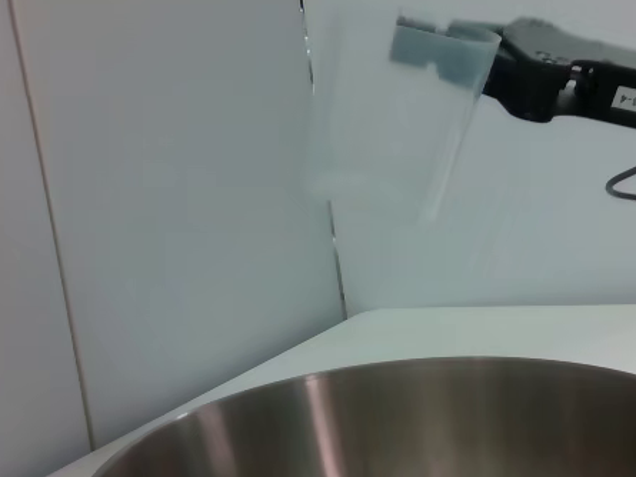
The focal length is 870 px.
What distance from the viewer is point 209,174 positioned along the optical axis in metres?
0.761

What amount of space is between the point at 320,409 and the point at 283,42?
55.3cm

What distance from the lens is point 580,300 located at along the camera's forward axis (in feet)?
2.710

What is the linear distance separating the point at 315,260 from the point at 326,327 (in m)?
0.074

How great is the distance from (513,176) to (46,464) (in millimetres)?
493

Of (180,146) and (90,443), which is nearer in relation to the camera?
(90,443)

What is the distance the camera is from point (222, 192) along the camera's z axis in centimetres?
77.6

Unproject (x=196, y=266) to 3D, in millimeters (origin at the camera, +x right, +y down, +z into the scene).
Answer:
(-104, 24, 740)

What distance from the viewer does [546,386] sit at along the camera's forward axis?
36.6 centimetres

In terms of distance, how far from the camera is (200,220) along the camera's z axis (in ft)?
2.455

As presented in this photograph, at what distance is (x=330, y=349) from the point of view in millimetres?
793

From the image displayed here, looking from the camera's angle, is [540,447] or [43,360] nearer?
[540,447]

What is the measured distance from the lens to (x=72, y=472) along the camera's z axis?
0.568m

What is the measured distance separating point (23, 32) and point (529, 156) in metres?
0.463

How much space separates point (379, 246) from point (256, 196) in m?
0.166

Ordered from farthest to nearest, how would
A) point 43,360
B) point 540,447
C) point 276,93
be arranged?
1. point 276,93
2. point 43,360
3. point 540,447

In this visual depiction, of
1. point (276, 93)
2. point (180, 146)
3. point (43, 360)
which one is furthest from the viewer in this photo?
point (276, 93)

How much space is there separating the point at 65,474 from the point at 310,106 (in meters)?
0.483

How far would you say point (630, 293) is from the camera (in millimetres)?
803

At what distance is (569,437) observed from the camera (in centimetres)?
35.5

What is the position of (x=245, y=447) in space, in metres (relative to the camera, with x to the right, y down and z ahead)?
(-0.032, 0.091, 0.375)

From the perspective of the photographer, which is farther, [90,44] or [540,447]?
[90,44]

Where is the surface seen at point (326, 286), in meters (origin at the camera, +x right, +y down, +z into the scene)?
(0.009, 0.051, 0.924)
